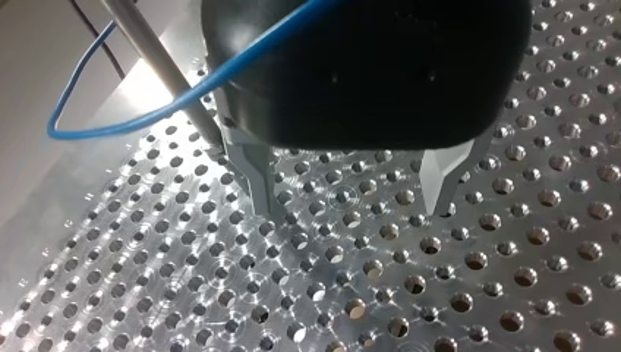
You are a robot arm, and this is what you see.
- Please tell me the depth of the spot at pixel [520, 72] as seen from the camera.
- approximately 0.240 m
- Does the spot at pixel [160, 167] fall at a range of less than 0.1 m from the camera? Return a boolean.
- false
